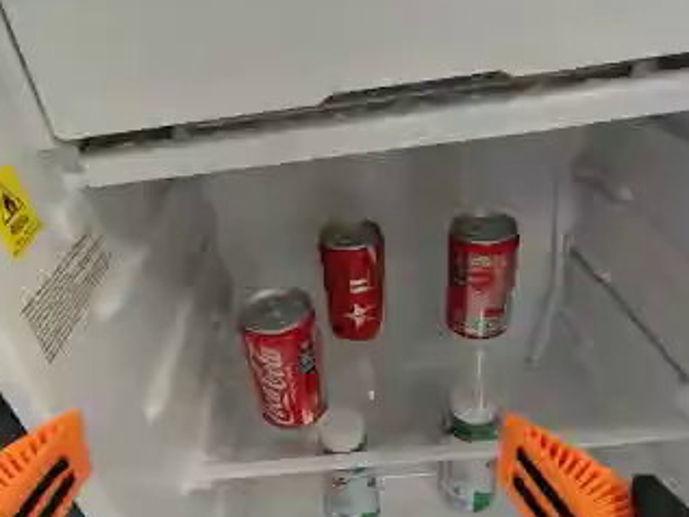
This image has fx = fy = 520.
Figure out whether the yellow warning sticker or the red drink can at (351, 244) is nearer the camera. -> yellow warning sticker
From the image, estimate how long the red drink can at (351, 244) really is. (in millimeters) Just the number. -> 108
The yellow warning sticker at (3, 198) from the fridge at (109, 38), distance, in millimeters? Just the number. -> 81
What width must the gripper clear to close on the red drink can at (351, 244), in millimeters? Just the number. -> 52
